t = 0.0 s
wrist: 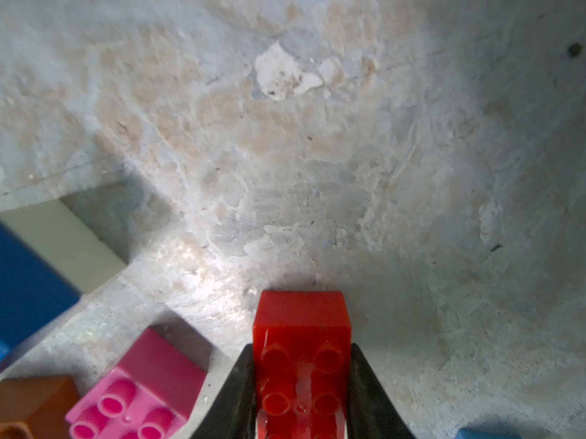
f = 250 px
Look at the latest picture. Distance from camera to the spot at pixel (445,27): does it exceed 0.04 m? yep
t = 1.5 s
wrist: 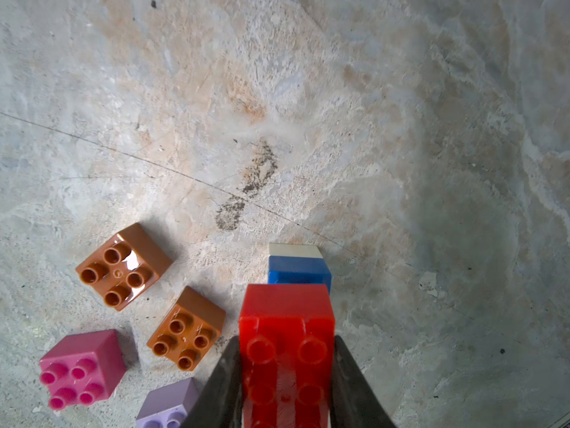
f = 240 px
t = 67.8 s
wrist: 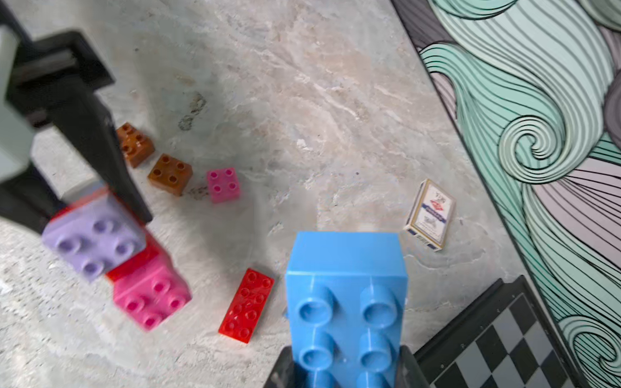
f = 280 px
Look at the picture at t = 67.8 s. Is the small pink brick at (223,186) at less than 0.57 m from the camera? yep
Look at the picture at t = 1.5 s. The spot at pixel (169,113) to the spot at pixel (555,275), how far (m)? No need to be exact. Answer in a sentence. It's about 0.28 m.
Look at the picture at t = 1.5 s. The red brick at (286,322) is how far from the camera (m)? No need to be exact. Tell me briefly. Depth: 0.08 m.
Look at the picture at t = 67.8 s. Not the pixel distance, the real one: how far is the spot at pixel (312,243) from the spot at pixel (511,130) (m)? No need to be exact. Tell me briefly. Somewhere around 0.53 m.
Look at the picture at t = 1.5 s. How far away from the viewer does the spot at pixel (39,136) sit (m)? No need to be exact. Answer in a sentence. That's 0.13 m.
